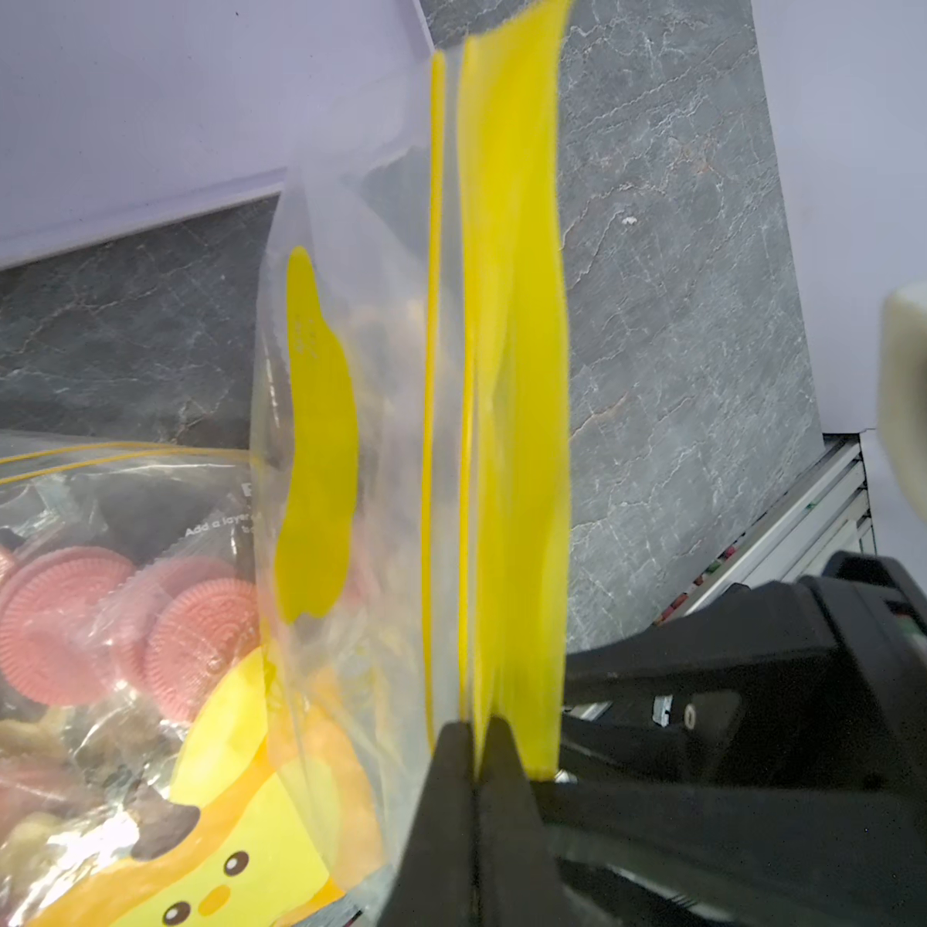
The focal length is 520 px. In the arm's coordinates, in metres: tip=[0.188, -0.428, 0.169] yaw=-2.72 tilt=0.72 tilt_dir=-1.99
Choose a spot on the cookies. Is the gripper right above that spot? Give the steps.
Cookies: at (59, 618)
Where the gripper would land: (268, 582)
Error right in the image ~ -0.067 m
Error up in the image ~ 0.004 m
Image right, in the arm's axes = (cos(yaw), sin(yaw)) = (cos(-2.72), sin(-2.72)) = (-0.912, -0.409)
Image up, in the arm's axes = (-sin(yaw), cos(yaw)) = (0.409, -0.912)
Move = error right * image right + error up * image up = -0.067 * (-0.912, -0.409) + 0.004 * (0.409, -0.912) = (0.063, 0.024) m
New position = tip + move = (0.188, -0.428) + (0.063, 0.024) = (0.251, -0.404) m
Distance to move = sqrt(0.063**2 + 0.024**2) = 0.067 m
Lined up (within 0.02 m)? 0.067 >= 0.02, so no
